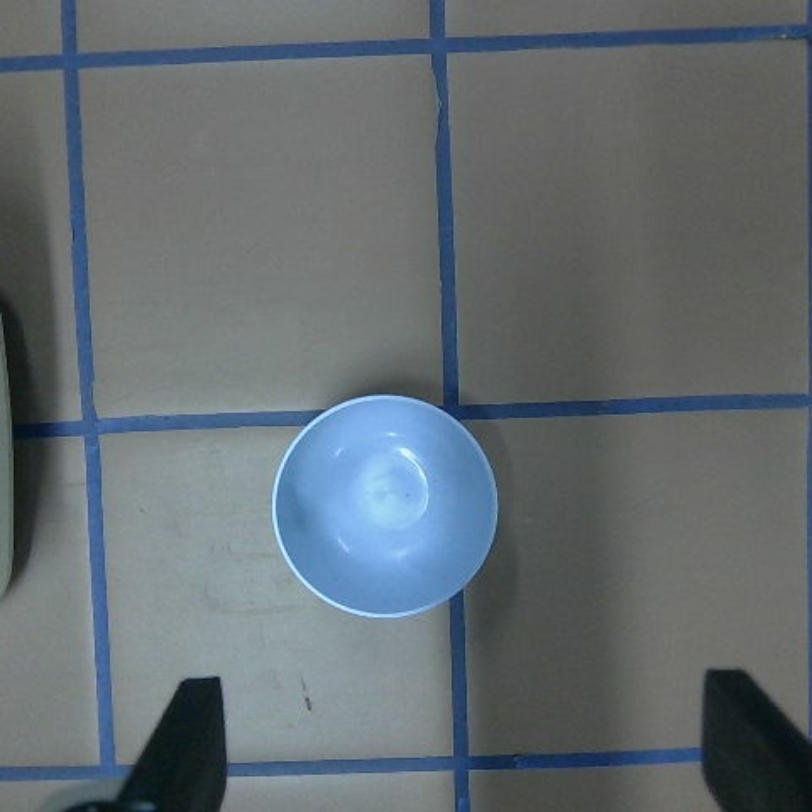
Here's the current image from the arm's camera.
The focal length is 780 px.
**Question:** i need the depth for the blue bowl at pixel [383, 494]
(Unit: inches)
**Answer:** 21

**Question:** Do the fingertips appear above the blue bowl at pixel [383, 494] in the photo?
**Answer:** no

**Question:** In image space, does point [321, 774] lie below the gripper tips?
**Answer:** yes

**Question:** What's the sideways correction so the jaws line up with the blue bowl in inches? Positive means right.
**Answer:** -1

